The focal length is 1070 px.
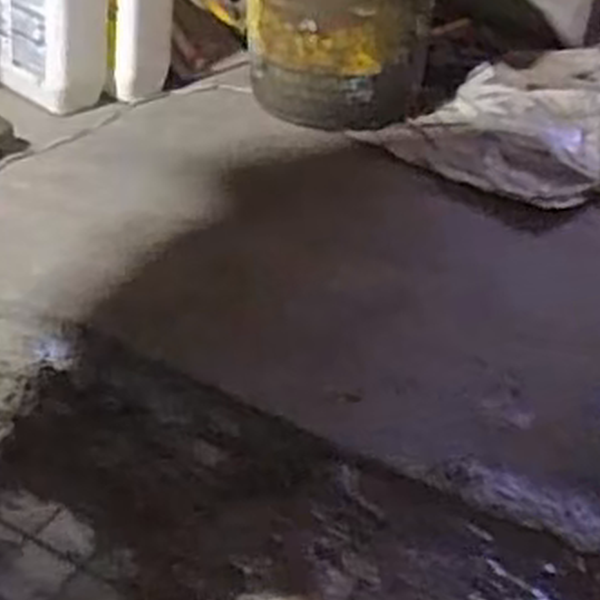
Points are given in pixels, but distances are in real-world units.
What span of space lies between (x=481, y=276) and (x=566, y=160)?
0.843 ft

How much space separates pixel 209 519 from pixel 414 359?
36.6 centimetres

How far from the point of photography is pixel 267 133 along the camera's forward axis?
1.556 meters

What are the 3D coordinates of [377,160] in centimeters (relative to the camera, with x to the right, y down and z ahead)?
(11.1, -20.0, 152.9)

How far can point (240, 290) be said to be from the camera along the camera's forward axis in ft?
4.422

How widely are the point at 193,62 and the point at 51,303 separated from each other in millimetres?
622

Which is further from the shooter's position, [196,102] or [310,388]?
[196,102]

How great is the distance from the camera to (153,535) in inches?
36.52

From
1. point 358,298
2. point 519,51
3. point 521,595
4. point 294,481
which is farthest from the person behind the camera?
point 519,51

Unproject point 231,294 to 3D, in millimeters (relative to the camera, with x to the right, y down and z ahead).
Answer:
(-86, -7, 1341)

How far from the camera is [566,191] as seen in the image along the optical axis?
1.425m

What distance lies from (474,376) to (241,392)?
256 millimetres

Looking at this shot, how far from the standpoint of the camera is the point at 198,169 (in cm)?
150.8

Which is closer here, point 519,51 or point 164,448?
point 164,448

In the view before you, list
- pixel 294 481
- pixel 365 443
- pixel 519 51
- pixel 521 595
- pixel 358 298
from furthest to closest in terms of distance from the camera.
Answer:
pixel 519 51
pixel 358 298
pixel 365 443
pixel 294 481
pixel 521 595

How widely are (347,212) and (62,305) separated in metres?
0.465

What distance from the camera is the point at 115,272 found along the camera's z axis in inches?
51.51

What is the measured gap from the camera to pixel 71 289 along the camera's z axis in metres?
1.223

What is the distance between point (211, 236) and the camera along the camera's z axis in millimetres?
1422

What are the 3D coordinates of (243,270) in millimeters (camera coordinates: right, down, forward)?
(-72, -37, 1376)

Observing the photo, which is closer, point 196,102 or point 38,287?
point 38,287

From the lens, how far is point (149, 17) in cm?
149.0

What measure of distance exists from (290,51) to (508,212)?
0.371 m
